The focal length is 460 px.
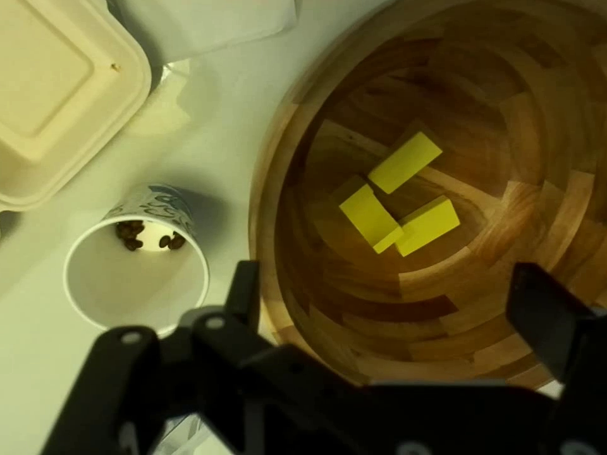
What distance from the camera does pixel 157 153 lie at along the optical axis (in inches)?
14.70

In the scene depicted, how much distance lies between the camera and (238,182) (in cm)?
39.3

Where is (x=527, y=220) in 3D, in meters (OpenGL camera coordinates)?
(0.200, 0.006, -0.420)

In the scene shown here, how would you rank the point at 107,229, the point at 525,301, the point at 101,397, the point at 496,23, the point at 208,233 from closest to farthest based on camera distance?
the point at 101,397 → the point at 525,301 → the point at 496,23 → the point at 107,229 → the point at 208,233

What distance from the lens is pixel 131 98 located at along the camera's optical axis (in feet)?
1.070

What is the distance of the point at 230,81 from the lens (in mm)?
362

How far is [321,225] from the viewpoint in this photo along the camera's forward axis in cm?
40.0

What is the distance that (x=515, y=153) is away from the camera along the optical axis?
40.8 cm

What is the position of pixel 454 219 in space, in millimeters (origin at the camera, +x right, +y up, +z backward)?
(134, 7, -416)

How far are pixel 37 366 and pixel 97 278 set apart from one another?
0.163 metres

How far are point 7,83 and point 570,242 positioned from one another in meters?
0.455

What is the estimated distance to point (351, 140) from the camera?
383 mm

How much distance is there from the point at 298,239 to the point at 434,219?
124 mm

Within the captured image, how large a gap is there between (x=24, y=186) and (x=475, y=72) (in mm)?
358

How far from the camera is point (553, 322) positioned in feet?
0.441

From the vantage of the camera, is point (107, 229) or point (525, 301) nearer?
point (525, 301)

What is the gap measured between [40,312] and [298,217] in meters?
0.245

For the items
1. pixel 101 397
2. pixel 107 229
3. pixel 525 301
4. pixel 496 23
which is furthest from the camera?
pixel 107 229

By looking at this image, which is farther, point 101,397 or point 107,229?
point 107,229

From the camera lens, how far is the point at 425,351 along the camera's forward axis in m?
0.387

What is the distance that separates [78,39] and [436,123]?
284 millimetres

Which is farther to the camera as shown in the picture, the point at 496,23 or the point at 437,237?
the point at 437,237

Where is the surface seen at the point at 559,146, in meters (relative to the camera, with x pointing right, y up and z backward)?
(0.209, 0.066, -0.383)
